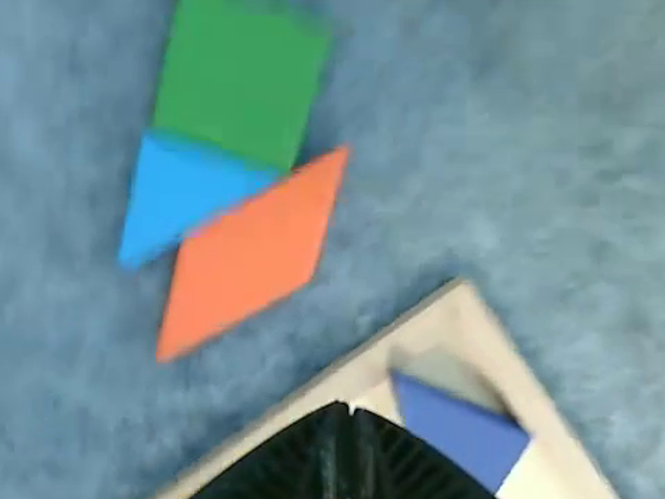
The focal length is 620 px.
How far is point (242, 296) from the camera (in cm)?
16.7
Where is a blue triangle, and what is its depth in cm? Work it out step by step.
Position in the image: (468, 432)
Endpoints: (393, 384), (513, 465)
Span in pixels = √((513 − 393)² + (465 − 384)²) = 145 px
Physical span ≈ 4.4 cm
Distance from the camera = focal length × physical span ÷ span in pixels = 620 × 4.4 ÷ 145 = 18.8 cm
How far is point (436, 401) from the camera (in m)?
0.177
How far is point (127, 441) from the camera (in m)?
0.185
